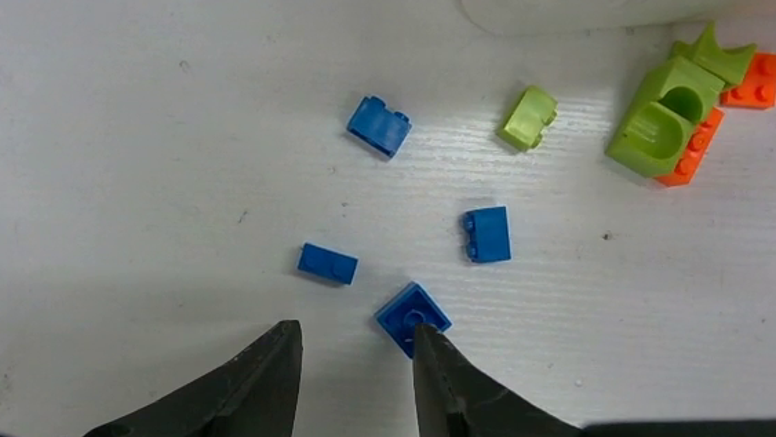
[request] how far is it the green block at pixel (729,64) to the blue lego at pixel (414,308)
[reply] 11.2 cm.
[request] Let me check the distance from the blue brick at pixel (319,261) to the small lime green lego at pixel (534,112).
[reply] 7.5 cm.
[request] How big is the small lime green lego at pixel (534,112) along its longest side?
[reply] 1.7 cm.
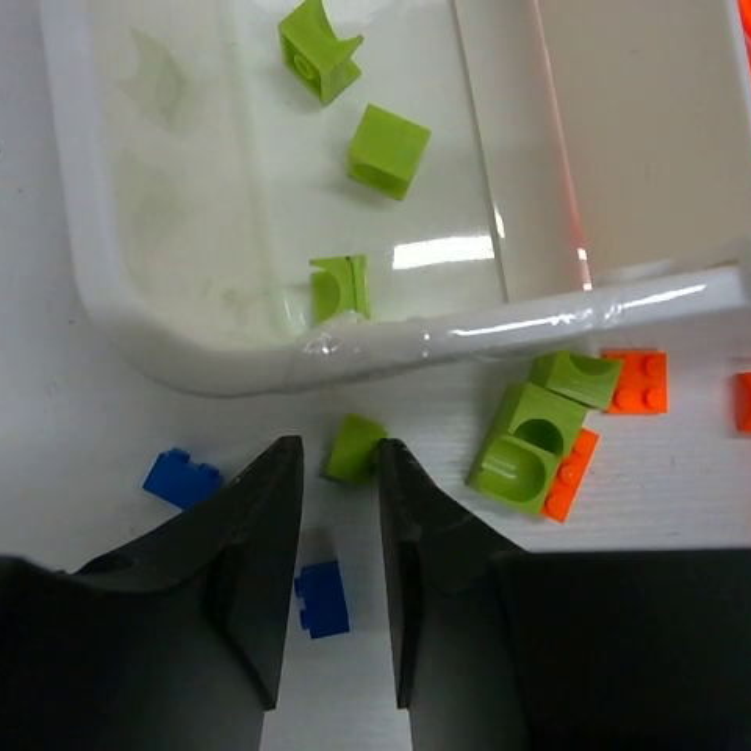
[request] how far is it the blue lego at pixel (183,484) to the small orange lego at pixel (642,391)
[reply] 11.7 cm.
